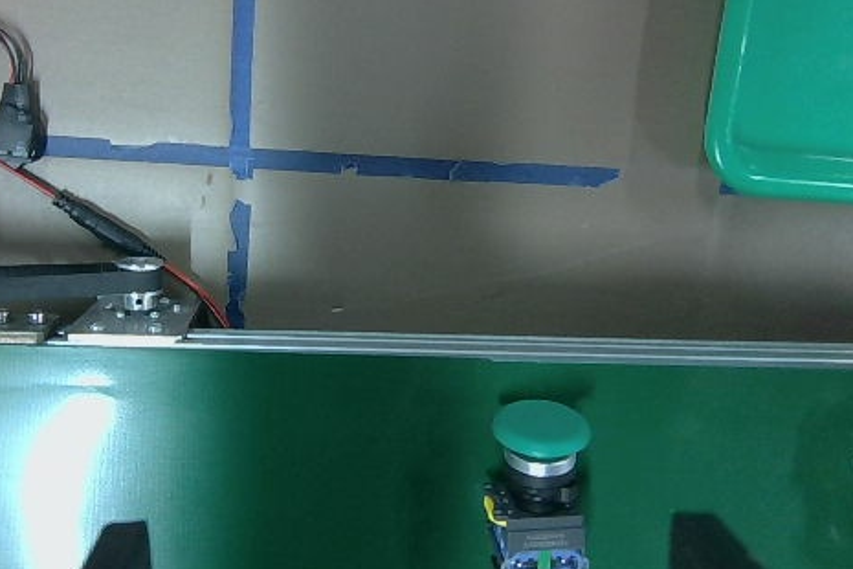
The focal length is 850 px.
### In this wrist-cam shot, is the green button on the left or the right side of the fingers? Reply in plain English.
The lateral correction needed for the green button is to the right.

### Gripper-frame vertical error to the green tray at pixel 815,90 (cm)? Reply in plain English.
For the arm to point straight at the green tray at pixel 815,90, its up/down shift in the gripper frame is 9.6 centimetres up.

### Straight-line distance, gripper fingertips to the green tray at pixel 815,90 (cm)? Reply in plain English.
The straight-line distance between the gripper tips and the green tray at pixel 815,90 is 35.8 centimetres.

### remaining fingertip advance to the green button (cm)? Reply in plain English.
The forward distance from the fingertips along the gripper's axis to the green button is 18.4 centimetres.

